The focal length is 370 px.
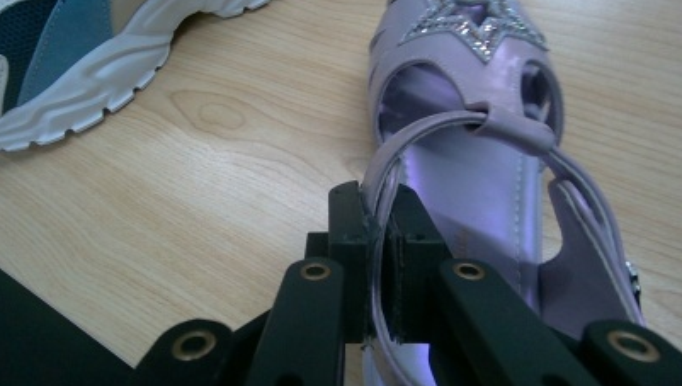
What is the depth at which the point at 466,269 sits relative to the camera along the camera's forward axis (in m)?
0.073

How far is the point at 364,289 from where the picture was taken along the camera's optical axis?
80 mm

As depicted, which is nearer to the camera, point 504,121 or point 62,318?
point 504,121

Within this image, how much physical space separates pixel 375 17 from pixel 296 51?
0.151ft

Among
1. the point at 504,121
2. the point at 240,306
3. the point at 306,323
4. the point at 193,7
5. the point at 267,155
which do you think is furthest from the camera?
the point at 193,7

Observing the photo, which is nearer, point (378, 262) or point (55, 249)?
point (378, 262)

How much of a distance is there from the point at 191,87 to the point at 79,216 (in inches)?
3.12

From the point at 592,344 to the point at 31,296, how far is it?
186 mm

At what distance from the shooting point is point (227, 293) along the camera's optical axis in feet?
0.461

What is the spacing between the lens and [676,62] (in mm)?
168

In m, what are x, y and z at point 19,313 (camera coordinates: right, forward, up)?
(-0.126, 0.142, -0.047)

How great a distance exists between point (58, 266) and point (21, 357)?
0.035m

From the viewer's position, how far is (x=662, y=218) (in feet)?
0.455

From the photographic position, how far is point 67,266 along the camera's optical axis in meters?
0.151

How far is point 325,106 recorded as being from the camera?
0.173 meters

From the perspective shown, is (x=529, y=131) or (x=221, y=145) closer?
(x=529, y=131)

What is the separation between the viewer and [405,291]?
0.078 meters

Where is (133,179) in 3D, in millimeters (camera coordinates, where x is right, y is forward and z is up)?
(-94, 165, 6)

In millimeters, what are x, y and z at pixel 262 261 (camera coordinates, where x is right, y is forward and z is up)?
(-31, 145, -27)

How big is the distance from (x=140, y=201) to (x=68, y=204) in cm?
3.4

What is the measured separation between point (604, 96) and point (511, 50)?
0.325ft

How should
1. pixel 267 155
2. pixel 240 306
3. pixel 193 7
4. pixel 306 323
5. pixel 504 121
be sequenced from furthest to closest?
pixel 193 7
pixel 267 155
pixel 240 306
pixel 504 121
pixel 306 323

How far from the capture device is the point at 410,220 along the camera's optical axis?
3.39 inches
